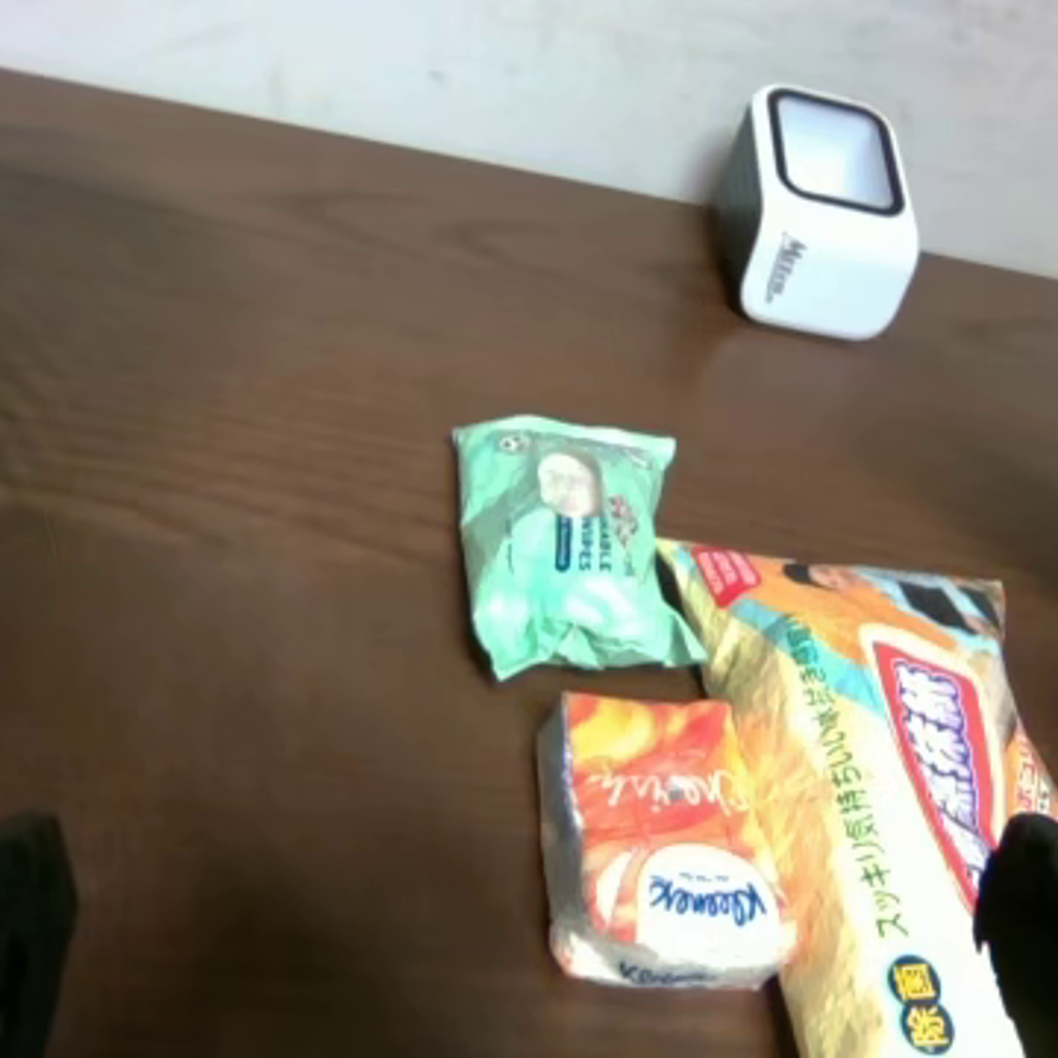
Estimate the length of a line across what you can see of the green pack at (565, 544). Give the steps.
Real span ~ 6.2 cm
Opposite edges: (464, 556), (654, 534)
Span in the image = sqrt((654 - 464)**2 + (556 - 534)**2) = 191 px
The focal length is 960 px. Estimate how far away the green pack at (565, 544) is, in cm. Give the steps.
Depth = focal length * real span / span in the image = 960 * 6.2 / 191 = 31.2 cm
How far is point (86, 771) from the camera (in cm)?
24.2
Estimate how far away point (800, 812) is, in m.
0.239
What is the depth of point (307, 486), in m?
0.336
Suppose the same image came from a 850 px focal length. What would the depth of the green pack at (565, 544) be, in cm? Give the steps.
Depth = focal length * real span / span in the image = 850 * 6.2 / 191 = 27.6 cm
